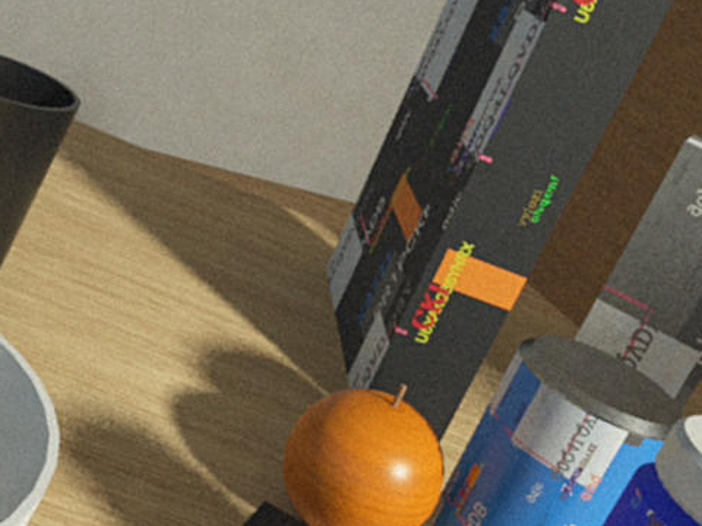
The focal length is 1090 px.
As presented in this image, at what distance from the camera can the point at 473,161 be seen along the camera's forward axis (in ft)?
1.774

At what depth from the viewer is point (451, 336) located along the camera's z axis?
1.859 ft

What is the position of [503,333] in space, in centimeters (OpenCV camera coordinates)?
(11.3, 5.3, 81.0)

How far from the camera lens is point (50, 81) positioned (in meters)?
0.560

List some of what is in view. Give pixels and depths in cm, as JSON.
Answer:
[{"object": "box", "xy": [693, 265], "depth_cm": 66.2}, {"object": "can", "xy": [540, 479], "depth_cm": 42.5}]

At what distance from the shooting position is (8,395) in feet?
1.163

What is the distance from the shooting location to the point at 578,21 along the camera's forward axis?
1.685ft

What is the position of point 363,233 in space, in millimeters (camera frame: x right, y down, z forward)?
(8, -19, 706)

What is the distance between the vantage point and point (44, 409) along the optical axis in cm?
33.5

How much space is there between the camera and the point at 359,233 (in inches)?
28.28

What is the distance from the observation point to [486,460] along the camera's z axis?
0.442 meters
